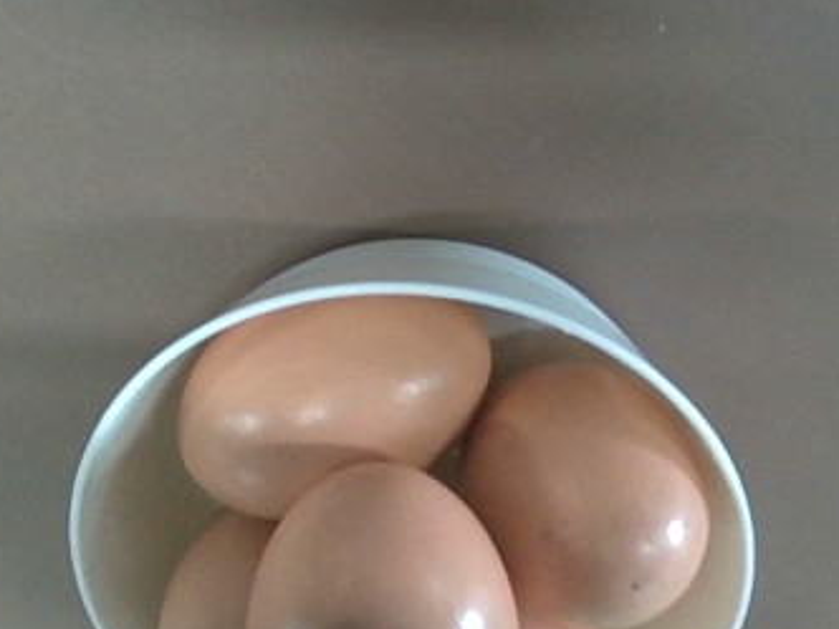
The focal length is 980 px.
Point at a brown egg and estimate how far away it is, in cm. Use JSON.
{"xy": [309, 390], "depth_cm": 16.3}
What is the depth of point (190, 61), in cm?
17.4
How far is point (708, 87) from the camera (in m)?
0.17
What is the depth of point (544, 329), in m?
0.19
